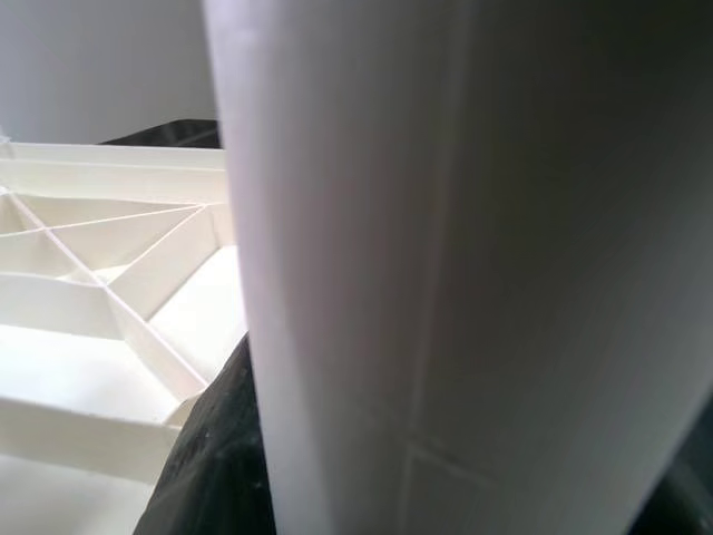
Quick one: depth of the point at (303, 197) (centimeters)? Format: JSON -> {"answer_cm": 5.3}
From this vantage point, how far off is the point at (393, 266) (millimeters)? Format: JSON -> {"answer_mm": 50}
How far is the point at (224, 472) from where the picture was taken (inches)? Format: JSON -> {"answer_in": 2.3}
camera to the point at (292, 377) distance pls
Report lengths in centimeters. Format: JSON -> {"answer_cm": 6.1}
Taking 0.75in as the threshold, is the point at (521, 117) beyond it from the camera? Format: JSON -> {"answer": true}
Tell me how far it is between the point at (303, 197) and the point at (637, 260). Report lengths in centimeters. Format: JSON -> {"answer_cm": 3.7}
